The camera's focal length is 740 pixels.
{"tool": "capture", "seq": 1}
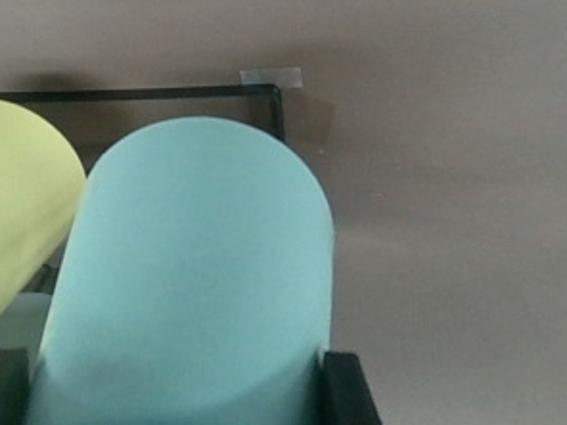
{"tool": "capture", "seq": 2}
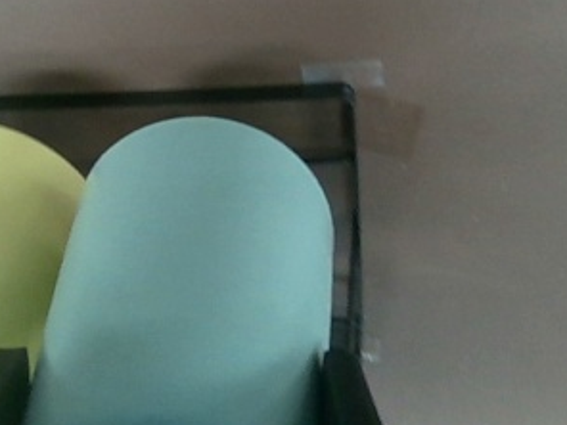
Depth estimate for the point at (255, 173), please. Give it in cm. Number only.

17.6

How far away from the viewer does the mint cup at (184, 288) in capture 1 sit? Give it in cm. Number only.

14.5

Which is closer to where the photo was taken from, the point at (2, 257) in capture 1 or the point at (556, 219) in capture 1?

point at (2, 257) in capture 1

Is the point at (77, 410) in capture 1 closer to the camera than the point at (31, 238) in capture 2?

Yes.

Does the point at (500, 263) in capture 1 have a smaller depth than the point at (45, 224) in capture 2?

No.

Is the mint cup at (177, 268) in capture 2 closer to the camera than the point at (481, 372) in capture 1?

Yes.

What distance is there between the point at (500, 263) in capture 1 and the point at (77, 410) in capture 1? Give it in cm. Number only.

30.6

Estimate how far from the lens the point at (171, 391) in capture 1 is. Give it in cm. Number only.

12.9

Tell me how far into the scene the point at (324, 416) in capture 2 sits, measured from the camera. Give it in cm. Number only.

14.2

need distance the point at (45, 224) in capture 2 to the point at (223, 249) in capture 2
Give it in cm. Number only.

6.7

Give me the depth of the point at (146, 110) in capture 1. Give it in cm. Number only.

37.6

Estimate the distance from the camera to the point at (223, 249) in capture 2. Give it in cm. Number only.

15.7

